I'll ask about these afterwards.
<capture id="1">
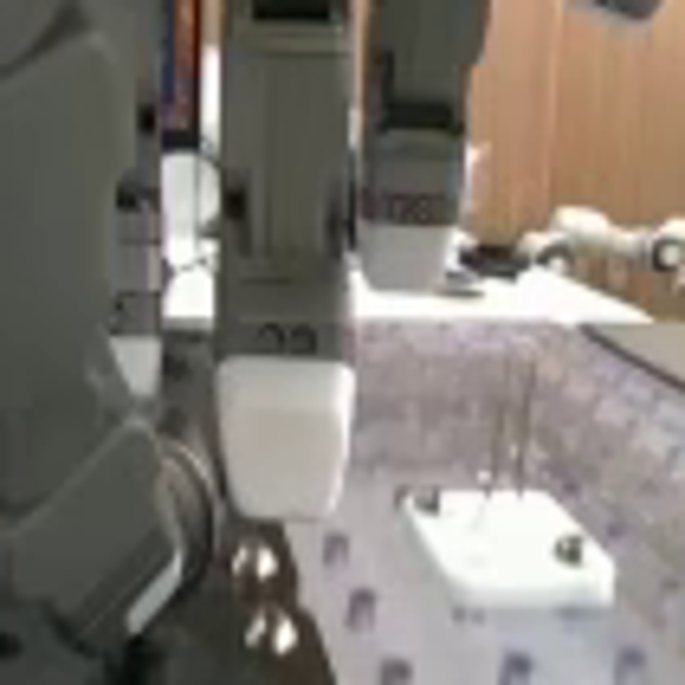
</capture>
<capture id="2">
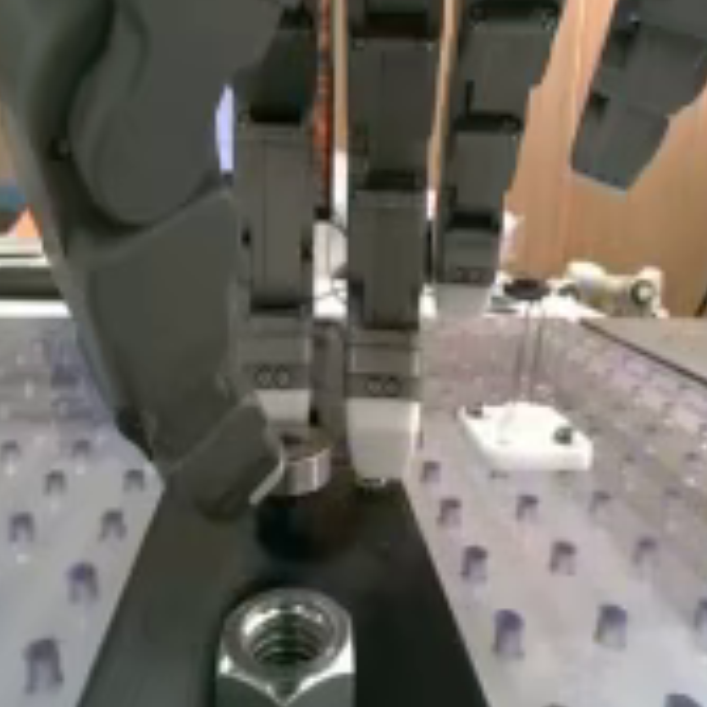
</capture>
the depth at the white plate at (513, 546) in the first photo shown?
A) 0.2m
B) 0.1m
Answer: A
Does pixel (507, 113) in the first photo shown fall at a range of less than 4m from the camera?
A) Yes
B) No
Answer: A
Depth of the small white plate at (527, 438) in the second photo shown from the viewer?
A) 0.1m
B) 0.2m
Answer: B
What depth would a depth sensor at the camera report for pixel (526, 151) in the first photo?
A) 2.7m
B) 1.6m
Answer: A
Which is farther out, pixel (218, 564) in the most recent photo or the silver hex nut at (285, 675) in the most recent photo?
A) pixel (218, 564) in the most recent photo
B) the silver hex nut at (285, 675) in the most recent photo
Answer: A
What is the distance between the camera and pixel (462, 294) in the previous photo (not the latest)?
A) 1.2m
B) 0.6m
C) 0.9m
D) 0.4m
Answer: C
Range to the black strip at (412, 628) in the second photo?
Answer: 0.1m
